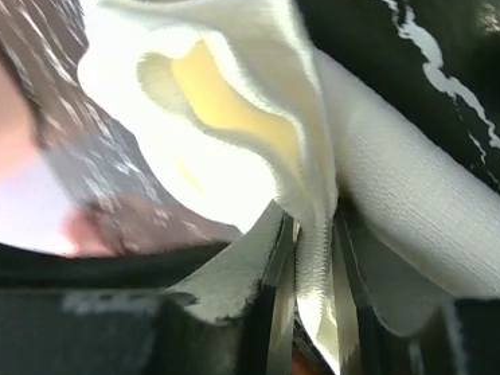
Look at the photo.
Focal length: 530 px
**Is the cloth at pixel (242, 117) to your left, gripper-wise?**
Yes

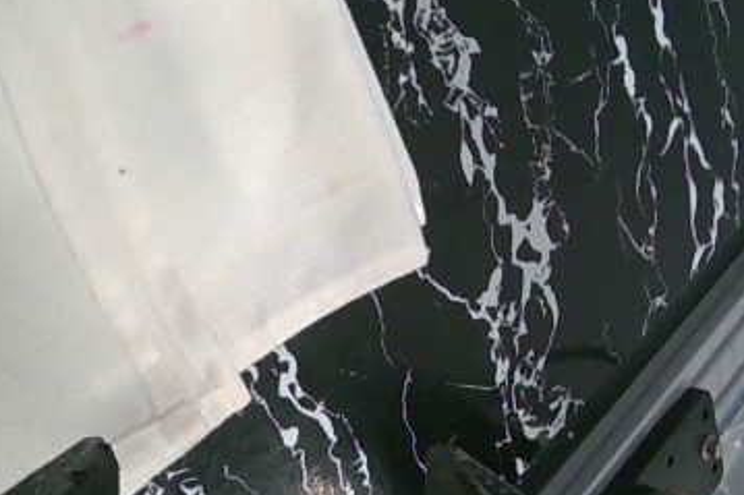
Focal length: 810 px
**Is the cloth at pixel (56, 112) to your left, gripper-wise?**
Yes

